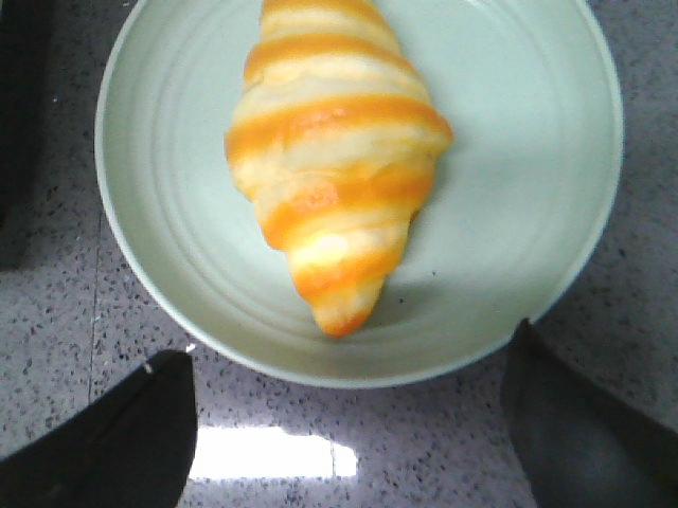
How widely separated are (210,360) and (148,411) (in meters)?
0.124

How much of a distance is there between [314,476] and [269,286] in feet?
0.248

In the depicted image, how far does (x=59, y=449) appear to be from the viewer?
0.249ft

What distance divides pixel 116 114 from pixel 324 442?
15.4 cm

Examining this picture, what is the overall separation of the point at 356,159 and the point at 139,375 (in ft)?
0.330

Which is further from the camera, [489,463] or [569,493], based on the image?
[489,463]

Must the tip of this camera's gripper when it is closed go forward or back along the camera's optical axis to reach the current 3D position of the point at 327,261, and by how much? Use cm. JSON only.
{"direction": "forward", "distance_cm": 6.4}

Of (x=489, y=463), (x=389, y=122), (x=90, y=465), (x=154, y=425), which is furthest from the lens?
(x=489, y=463)

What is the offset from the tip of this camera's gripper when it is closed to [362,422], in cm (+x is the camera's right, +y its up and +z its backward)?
(0.8, -3.9, -8.9)

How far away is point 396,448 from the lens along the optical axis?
0.665 feet

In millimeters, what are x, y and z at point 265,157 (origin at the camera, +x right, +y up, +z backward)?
(-25, 30, -183)

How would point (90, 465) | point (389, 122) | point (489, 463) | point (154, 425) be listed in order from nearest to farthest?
1. point (90, 465)
2. point (154, 425)
3. point (389, 122)
4. point (489, 463)

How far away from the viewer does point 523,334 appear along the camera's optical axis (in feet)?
0.584

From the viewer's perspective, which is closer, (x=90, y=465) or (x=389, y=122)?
(x=90, y=465)

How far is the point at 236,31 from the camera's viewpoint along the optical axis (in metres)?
0.230

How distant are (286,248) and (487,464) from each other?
11.2 cm

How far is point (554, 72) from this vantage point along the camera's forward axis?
0.682 feet

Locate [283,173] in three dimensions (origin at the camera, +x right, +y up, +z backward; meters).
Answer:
(-0.018, 0.024, -0.180)

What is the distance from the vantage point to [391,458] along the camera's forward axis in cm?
20.2

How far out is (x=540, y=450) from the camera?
0.319 ft

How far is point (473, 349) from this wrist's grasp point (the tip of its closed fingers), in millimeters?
77

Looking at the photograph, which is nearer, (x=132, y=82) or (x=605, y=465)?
(x=605, y=465)

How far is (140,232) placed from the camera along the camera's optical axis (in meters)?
0.201

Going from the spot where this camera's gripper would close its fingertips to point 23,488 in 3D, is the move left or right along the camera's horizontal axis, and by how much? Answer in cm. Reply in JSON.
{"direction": "left", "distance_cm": 4.2}

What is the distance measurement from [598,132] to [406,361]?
0.110m

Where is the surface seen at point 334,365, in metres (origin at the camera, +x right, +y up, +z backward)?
(-0.001, -0.044, -0.185)

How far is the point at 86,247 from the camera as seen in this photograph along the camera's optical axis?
0.744ft
